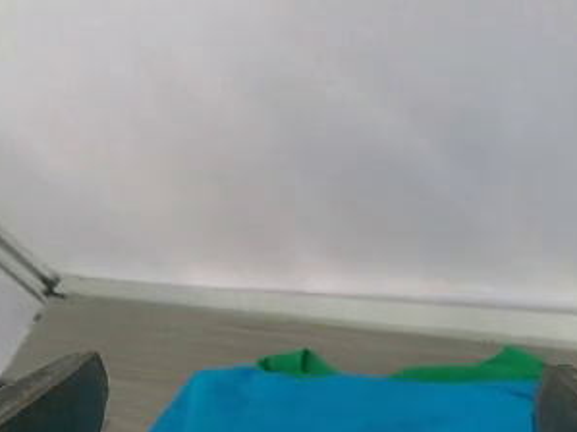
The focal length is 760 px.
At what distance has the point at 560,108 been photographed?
370 millimetres

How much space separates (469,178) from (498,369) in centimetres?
12.0

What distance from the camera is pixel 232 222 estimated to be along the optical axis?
0.597m

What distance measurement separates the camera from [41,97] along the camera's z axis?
1.872ft

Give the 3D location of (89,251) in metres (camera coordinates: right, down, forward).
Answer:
(-0.198, 0.037, 0.767)

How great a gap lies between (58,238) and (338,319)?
1.086ft

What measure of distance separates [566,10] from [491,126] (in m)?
0.084

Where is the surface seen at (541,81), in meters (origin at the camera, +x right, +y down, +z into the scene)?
(0.121, -0.064, 0.363)

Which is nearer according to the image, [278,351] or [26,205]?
[278,351]

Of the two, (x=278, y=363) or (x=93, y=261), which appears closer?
(x=278, y=363)

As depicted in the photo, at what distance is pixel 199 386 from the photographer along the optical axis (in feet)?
1.620

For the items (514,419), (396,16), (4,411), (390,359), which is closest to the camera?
(4,411)

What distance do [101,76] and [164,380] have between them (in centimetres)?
26.3

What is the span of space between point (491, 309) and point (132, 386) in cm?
32.0

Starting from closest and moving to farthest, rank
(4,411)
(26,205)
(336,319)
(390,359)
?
1. (4,411)
2. (390,359)
3. (336,319)
4. (26,205)

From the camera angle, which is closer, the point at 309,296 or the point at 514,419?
the point at 514,419

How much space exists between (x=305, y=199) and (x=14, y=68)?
0.226 meters

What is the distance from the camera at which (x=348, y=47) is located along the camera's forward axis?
40.1 cm

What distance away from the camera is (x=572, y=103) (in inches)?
14.36

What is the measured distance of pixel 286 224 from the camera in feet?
1.852

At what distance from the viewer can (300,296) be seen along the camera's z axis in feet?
2.061

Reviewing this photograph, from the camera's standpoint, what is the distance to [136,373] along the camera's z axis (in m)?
0.664

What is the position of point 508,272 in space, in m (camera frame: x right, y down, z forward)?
(0.147, 0.038, 0.496)
